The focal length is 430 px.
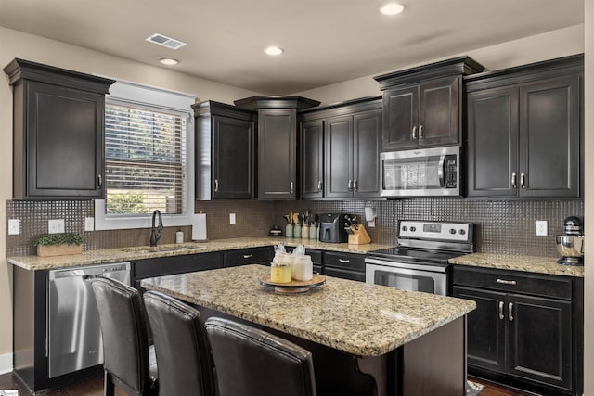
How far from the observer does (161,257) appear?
361 cm

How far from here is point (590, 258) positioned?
2.56 meters

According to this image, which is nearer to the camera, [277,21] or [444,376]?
[444,376]

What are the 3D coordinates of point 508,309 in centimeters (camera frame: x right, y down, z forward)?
(149, 79, 305)

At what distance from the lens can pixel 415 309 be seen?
1.75 metres

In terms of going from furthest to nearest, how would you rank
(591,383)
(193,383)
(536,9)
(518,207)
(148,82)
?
(148,82), (518,207), (536,9), (591,383), (193,383)

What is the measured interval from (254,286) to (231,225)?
2861mm

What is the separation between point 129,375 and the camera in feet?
6.16

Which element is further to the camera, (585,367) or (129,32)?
(129,32)

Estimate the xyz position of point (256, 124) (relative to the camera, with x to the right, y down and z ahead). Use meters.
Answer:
(-0.45, -0.81, 4.78)

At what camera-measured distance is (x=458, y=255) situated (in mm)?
3547

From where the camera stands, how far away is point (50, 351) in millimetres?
3008

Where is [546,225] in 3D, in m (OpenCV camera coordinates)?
(1.98, 0.22, 3.45)

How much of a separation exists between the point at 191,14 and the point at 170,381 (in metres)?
2.52

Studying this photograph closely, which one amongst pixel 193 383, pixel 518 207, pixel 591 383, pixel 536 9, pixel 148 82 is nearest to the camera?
pixel 193 383

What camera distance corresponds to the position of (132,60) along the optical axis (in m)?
4.11

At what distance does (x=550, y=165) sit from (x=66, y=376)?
379 centimetres

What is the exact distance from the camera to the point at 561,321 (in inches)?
111

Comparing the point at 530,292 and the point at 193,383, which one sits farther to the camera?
the point at 530,292

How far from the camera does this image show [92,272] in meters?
3.18

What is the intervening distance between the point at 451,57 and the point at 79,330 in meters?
3.88

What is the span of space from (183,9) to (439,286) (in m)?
2.78

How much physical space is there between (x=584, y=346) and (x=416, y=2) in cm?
247
